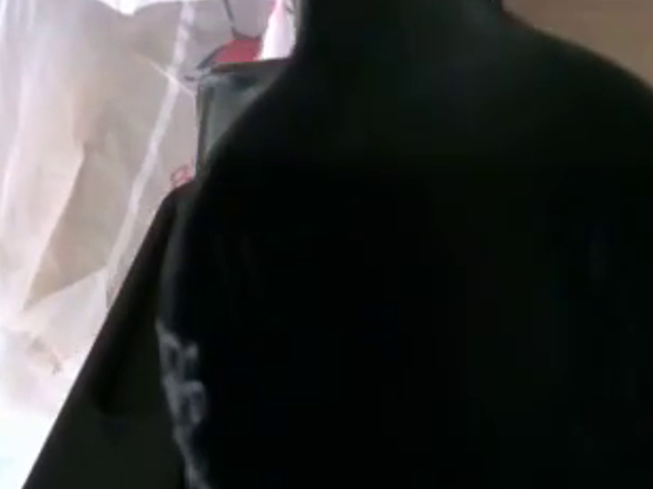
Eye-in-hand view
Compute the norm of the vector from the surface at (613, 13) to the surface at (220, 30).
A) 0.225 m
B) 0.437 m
A
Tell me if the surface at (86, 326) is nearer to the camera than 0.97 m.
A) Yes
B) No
A
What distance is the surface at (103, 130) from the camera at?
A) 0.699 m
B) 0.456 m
B
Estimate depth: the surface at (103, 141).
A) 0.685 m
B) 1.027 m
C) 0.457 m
C
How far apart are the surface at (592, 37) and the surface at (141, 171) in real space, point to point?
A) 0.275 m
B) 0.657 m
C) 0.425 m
A
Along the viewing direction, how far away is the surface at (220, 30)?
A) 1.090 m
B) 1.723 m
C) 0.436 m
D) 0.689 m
C
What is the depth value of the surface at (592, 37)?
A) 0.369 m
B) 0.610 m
A
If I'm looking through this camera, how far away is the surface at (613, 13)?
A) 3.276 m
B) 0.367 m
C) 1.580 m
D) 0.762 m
B
